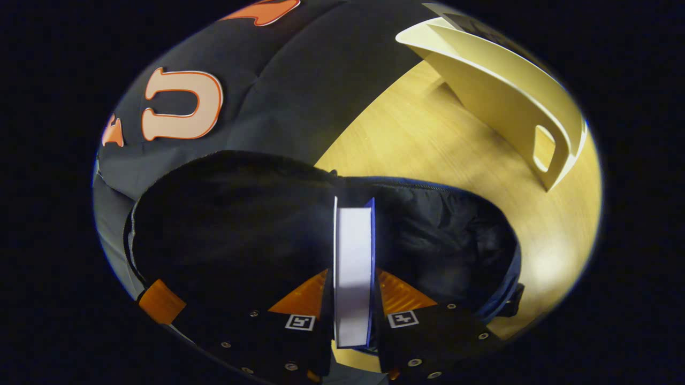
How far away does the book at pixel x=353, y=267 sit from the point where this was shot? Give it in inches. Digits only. 5.1
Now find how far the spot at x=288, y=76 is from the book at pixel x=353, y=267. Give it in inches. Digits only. 16.9
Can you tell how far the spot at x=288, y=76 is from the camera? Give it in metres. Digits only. 0.283
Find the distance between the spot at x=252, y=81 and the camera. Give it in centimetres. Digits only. 25.8
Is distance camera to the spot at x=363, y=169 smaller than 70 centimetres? yes
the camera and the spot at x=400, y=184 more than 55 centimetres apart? no
